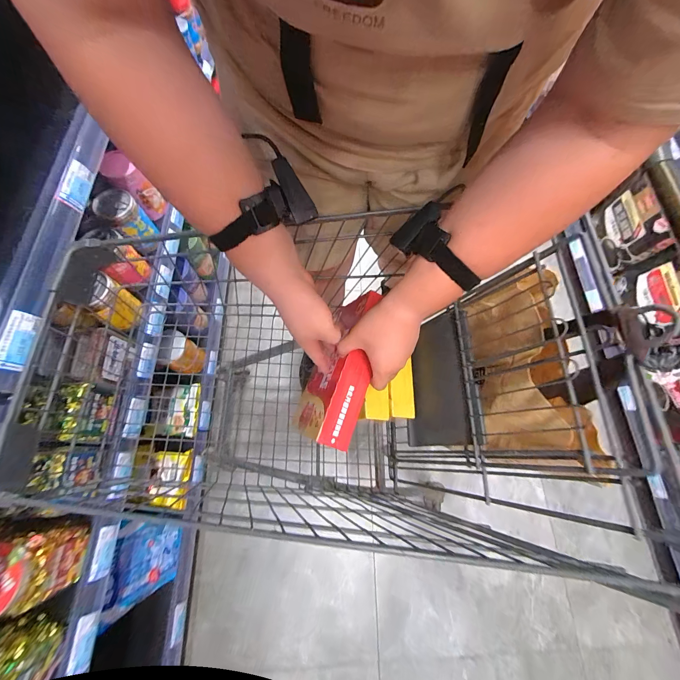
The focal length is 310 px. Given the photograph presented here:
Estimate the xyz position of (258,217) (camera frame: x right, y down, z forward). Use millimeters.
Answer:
(-85, -127, 320)

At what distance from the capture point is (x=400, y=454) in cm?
63.8

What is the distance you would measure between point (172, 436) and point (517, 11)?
102.9 cm

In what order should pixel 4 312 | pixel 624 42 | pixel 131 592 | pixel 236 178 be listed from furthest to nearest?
1. pixel 131 592
2. pixel 4 312
3. pixel 236 178
4. pixel 624 42

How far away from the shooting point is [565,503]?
100.8 centimetres

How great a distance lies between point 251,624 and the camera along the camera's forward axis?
0.882 metres

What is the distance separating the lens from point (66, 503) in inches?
20.75

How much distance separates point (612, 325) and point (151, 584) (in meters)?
1.042

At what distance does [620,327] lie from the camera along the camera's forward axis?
32.9 cm

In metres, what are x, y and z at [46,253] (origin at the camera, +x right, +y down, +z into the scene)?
(-0.454, -0.135, 0.476)

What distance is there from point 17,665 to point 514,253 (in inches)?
33.74

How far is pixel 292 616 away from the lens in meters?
0.888

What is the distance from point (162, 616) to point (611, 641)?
1.266m

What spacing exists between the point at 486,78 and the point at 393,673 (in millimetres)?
1305

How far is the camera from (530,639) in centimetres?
89.7

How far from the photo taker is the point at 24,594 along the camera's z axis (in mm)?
444

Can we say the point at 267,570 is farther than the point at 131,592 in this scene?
Yes

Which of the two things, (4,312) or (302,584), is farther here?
(302,584)

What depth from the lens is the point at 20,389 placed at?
14.80 inches

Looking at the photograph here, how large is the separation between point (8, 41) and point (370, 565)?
53.96 inches

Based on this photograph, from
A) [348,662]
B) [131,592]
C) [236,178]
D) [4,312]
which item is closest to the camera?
[236,178]

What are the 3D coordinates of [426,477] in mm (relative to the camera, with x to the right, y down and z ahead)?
(284, 448, 1003)

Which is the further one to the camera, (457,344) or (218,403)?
(218,403)
